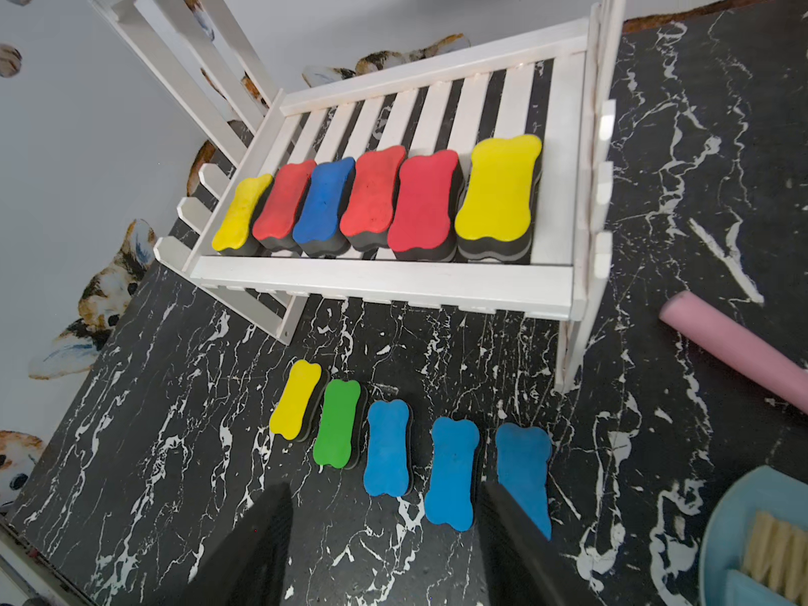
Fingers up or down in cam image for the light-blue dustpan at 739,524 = down
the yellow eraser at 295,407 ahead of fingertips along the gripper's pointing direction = 19.6 cm
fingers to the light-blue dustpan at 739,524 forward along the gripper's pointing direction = 6.5 cm
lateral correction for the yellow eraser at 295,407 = left
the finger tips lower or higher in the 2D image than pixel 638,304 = lower
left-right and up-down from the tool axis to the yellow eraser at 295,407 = left: 9.5 cm, down: 14.3 cm
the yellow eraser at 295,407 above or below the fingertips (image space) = above
